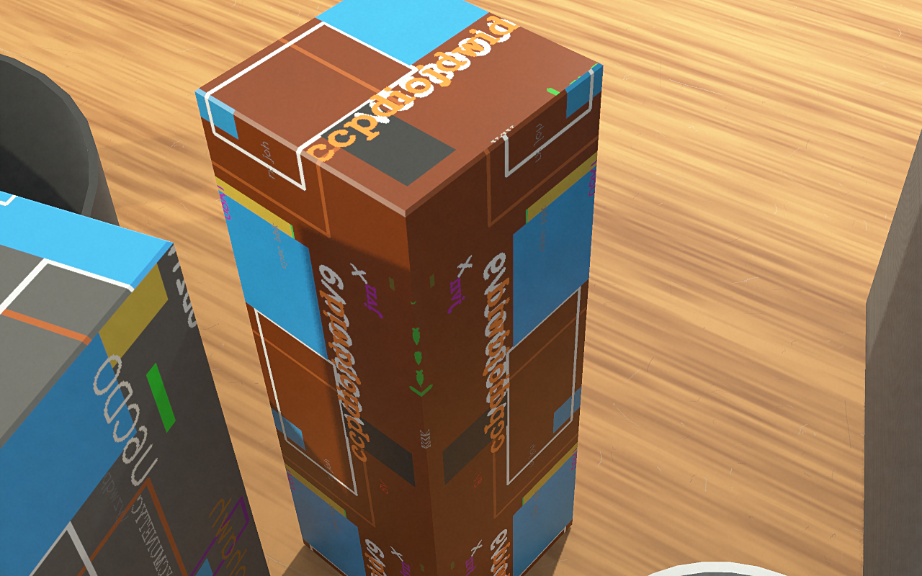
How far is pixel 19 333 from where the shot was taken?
0.708 ft

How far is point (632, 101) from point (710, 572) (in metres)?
0.330

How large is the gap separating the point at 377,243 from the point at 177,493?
72 mm

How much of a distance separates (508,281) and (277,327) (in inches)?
2.74

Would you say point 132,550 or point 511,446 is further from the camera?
point 511,446

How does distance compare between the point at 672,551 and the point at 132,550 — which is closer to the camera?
the point at 132,550

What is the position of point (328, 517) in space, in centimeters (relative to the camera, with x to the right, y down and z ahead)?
(-4.3, 7.5, 38.2)

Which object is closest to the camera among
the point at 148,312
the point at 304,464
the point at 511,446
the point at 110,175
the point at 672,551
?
the point at 148,312

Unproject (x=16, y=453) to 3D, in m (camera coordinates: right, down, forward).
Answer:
(-0.077, 0.029, 0.203)

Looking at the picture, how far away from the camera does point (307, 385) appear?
0.329m

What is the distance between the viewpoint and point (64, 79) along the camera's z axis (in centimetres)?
61.5

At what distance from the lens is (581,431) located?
44.8cm

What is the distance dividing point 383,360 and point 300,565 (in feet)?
0.500

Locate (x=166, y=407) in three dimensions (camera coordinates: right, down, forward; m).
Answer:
(-0.062, 0.025, 0.247)

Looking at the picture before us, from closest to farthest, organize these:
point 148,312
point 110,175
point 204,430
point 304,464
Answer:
point 148,312
point 204,430
point 304,464
point 110,175

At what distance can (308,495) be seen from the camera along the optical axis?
383 mm

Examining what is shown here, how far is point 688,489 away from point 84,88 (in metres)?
0.376

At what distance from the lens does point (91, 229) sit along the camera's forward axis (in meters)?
0.235

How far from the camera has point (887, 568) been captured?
0.363 m

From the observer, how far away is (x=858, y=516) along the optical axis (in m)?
0.418

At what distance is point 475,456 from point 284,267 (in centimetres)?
7.7

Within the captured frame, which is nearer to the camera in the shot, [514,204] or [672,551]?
[514,204]

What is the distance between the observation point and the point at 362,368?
29.8 centimetres
